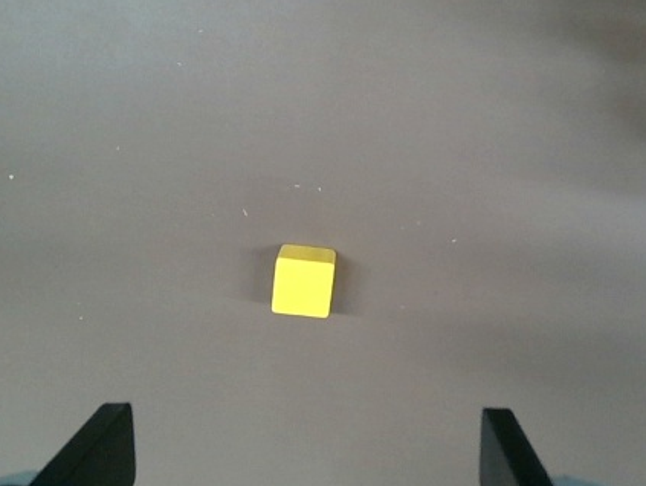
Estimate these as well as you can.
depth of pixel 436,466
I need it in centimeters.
59.5 cm

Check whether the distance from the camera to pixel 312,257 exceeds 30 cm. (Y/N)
Y

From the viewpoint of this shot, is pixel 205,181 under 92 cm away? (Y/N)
Y

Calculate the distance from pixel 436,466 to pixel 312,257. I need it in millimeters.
256 mm

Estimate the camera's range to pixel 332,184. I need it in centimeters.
53.4 cm

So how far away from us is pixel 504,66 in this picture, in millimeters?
497 mm

